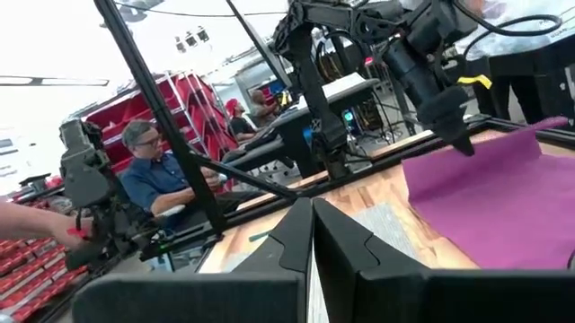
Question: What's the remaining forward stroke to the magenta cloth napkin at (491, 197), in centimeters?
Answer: 28.9 cm in the pointing direction.

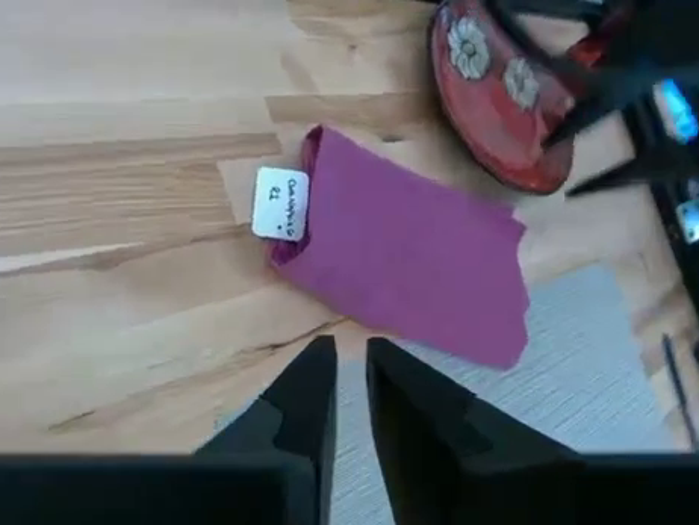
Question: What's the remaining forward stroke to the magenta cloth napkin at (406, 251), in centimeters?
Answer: 27.7 cm in the pointing direction.

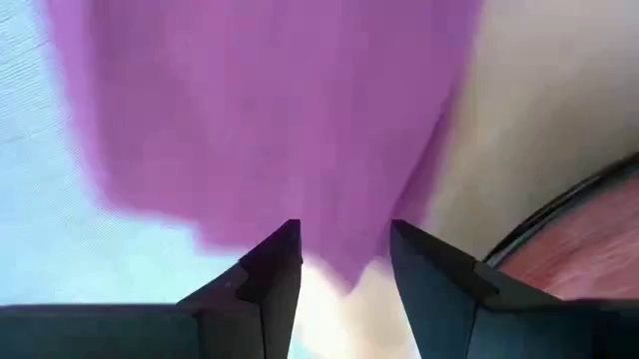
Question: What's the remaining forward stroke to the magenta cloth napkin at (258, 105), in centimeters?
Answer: 3.1 cm in the pointing direction.

